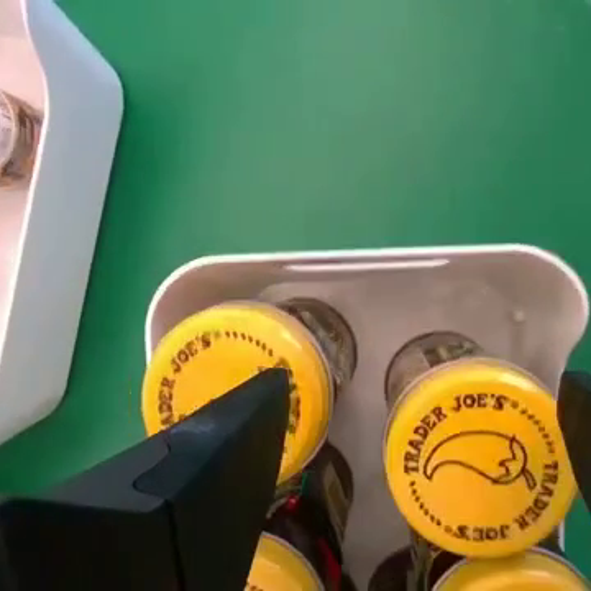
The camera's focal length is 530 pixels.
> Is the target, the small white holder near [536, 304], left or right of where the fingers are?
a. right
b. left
a
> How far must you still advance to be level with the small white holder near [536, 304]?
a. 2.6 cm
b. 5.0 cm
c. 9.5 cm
c
